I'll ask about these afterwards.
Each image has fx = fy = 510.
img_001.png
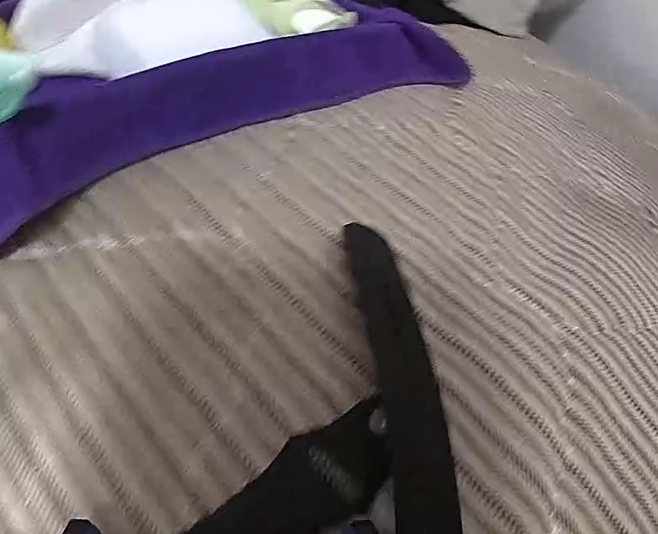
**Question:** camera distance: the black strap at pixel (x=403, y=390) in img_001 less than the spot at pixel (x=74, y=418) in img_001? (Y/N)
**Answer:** N.

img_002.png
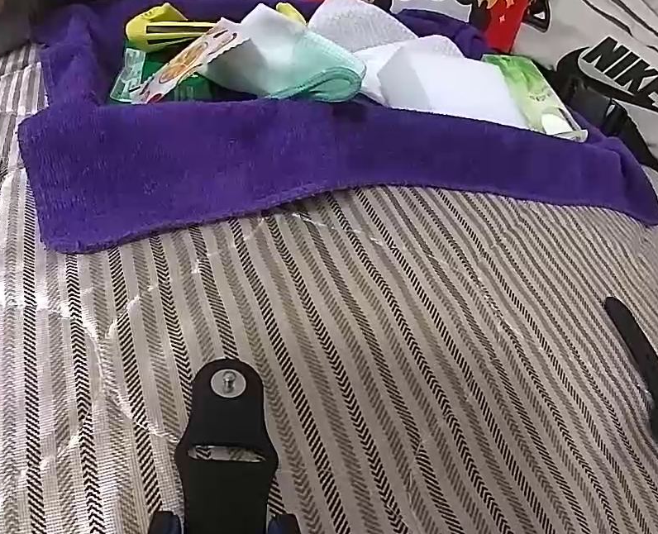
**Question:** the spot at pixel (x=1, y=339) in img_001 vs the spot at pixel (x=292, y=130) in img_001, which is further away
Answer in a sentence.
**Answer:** The spot at pixel (x=292, y=130) in img_001, it's more distant.

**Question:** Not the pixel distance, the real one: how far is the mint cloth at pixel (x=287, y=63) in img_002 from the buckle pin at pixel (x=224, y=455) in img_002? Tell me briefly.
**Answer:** Around 0.175 metres, point to point.

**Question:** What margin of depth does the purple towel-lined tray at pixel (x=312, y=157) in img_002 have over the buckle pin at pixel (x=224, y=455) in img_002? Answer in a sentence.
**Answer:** The purple towel-lined tray at pixel (x=312, y=157) in img_002 is farther by 0.077 metres.

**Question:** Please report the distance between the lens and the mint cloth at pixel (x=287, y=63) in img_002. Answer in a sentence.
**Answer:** That's 0.224 metres.

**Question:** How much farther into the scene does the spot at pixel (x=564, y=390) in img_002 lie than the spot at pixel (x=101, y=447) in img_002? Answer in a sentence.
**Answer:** That's about 0.062 metres.

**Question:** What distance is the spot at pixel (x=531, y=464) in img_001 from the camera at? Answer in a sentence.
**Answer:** It's roughly 0.144 metres from the lens.

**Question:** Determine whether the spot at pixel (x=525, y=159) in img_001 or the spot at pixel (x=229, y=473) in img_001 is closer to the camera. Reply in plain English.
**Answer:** The spot at pixel (x=229, y=473) in img_001, by the look of it.

